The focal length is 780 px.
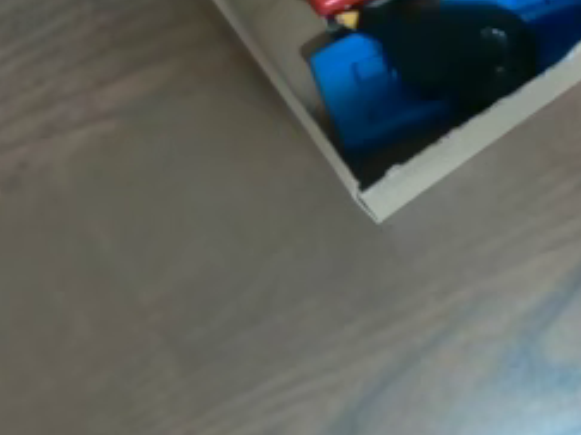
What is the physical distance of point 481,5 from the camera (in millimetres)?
360

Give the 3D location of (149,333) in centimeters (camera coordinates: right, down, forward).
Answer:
(-7.1, 6.1, 41.8)

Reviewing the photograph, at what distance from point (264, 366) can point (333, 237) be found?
75 mm

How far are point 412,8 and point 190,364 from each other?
21.1 cm

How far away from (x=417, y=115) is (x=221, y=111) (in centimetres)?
10.7

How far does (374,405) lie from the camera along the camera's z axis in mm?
389

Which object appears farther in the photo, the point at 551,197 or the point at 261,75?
the point at 261,75

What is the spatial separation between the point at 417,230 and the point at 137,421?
17.5 centimetres

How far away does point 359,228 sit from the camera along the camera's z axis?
1.320ft

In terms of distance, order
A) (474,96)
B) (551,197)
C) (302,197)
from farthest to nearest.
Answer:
(302,197), (551,197), (474,96)

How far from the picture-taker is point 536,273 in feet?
1.249

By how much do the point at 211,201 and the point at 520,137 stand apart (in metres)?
0.164

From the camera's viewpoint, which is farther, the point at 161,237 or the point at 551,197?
the point at 161,237

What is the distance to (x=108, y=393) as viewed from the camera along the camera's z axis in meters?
0.419

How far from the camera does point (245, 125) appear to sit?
42.2 centimetres

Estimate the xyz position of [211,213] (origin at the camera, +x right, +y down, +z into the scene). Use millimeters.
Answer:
(-39, -1, 420)

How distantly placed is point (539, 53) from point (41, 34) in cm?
26.5

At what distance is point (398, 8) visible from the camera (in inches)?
14.87

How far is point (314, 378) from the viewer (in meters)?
0.397

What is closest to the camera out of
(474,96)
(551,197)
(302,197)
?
(474,96)

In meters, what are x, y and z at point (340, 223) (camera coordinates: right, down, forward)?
(0.027, 0.003, 0.405)

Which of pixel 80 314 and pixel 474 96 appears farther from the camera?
pixel 80 314

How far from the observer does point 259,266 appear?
0.411 m
